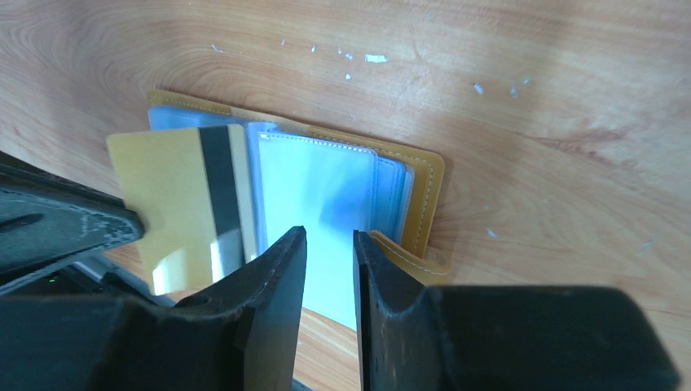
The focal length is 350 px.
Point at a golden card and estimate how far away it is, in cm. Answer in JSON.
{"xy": [167, 204], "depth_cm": 15.6}
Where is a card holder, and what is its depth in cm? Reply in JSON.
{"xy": [326, 184], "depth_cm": 15.0}
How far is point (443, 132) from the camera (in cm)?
12.7
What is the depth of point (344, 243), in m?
0.159
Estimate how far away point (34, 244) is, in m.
0.141
